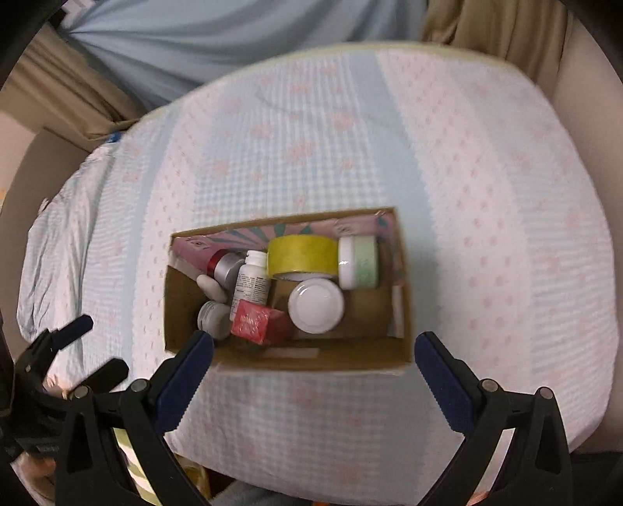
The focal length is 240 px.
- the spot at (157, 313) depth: 0.404 meters
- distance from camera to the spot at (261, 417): 0.313 meters
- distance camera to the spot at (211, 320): 0.323 meters
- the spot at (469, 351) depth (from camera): 0.265 meters
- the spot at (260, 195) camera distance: 0.394 meters
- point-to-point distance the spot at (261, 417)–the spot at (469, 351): 0.324 meters
